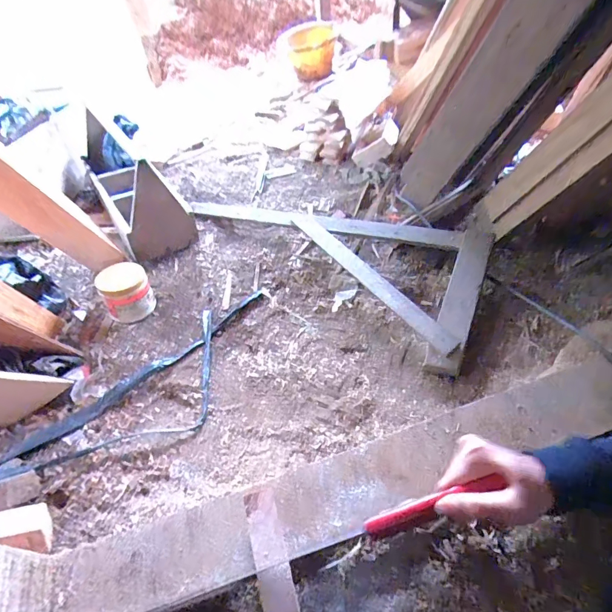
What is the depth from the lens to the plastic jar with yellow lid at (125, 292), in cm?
87.6
